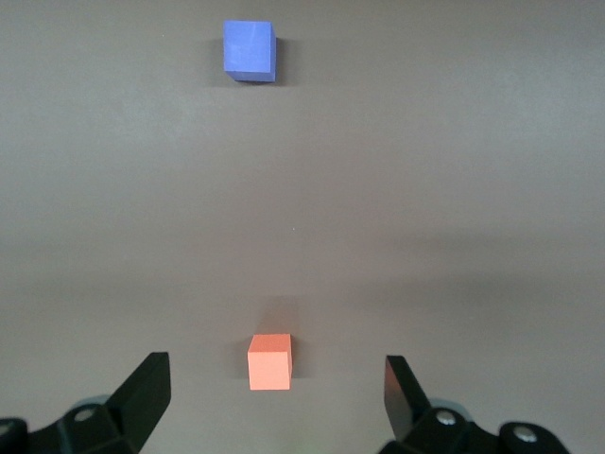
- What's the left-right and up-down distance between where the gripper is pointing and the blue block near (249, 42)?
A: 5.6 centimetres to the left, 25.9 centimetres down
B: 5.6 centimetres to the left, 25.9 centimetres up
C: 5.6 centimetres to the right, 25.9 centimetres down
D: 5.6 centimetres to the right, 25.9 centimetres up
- B: 5.6 centimetres to the left, 25.9 centimetres up
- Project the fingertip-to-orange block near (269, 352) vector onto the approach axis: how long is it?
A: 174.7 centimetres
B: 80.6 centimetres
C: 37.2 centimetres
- C: 37.2 centimetres
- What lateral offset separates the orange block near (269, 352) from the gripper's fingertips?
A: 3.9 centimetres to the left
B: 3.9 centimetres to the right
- A: 3.9 centimetres to the left
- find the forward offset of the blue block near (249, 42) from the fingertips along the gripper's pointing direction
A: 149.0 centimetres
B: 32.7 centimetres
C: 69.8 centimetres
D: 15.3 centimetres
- B: 32.7 centimetres
